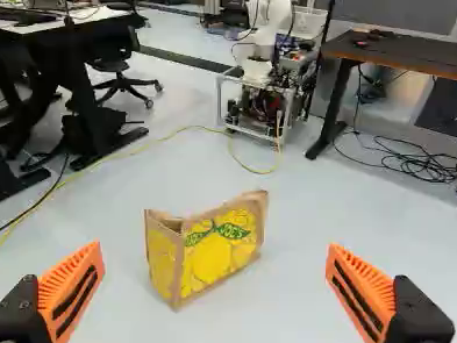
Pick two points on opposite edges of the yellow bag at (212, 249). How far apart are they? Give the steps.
Physical span ≈ 45.0 cm
Endpoints: (147, 261), (262, 241)
Span in the image = √((262 - 147)² + (261 - 241)²) = 117 px
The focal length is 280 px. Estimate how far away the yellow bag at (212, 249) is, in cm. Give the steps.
Distance from the camera = focal length · physical span / span in the image = 280 · 45.0 / 117 = 107.7 cm
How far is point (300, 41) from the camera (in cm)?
171.9
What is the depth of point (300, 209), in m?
1.402
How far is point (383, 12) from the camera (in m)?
1.572
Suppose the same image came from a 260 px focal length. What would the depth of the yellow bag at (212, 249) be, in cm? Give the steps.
Distance from the camera = focal length · physical span / span in the image = 260 · 45.0 / 117 = 100.0 cm
